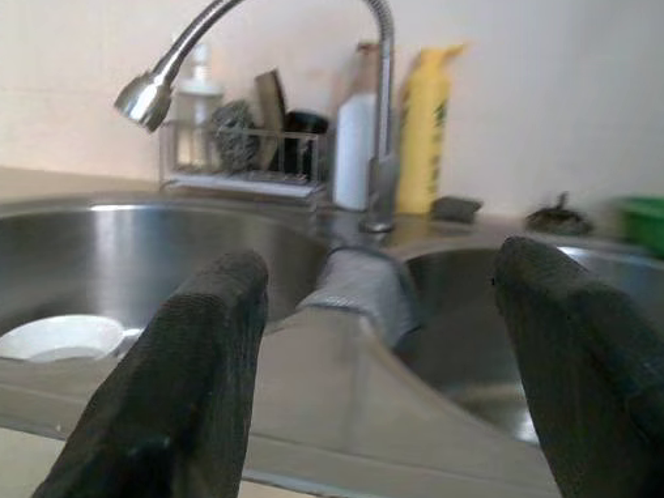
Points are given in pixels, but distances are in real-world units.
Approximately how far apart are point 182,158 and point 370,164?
0.255 metres

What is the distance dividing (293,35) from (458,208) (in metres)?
0.282

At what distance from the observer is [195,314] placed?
7.1 centimetres

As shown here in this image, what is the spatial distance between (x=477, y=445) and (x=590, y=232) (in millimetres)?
424

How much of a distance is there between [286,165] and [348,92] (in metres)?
0.116

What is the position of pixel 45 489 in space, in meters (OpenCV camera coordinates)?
(-0.030, 0.025, 0.056)

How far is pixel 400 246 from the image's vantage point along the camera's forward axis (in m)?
0.500

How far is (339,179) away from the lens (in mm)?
593

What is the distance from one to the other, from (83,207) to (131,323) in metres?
0.139

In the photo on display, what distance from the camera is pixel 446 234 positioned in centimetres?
54.4

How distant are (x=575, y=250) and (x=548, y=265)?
18.62 inches

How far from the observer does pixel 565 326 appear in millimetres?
72

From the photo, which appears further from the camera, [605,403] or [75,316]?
[75,316]

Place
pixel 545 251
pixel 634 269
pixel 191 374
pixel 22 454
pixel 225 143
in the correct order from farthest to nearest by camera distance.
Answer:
1. pixel 225 143
2. pixel 634 269
3. pixel 22 454
4. pixel 545 251
5. pixel 191 374

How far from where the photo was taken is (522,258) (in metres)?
0.094

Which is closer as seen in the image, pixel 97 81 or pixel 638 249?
pixel 638 249

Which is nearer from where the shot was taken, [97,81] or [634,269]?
[634,269]

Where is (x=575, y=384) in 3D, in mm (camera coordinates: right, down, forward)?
(32, 18, 69)

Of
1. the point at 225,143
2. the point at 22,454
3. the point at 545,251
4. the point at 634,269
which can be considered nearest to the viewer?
the point at 545,251

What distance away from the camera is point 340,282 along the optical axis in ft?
1.250

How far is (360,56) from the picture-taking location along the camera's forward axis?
607 millimetres

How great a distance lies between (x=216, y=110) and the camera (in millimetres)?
627

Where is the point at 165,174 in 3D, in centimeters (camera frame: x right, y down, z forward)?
(-22.0, -9.9, 69.5)
